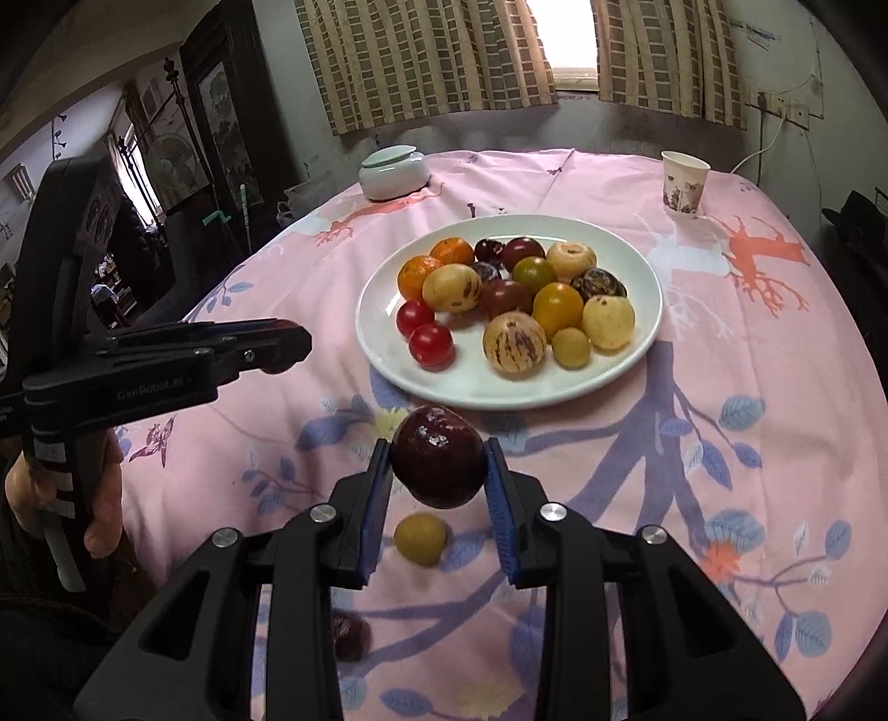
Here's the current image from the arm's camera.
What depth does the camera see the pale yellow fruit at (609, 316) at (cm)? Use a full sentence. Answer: The pale yellow fruit at (609, 316) is at a depth of 20.6 centimeters.
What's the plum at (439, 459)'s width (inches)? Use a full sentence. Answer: The breadth of the plum at (439, 459) is about 1.4 inches.
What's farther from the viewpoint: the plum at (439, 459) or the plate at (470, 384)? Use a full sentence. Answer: Out of the plum at (439, 459) and the plate at (470, 384), the one further from the camera is the plate.
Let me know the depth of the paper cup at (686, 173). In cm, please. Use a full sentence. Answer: Along the camera's viewing axis, the paper cup at (686, 173) is 30.0 centimeters out.
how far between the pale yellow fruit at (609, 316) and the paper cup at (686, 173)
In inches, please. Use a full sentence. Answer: distance from the pale yellow fruit at (609, 316) to the paper cup at (686, 173) is roughly 12.1 inches
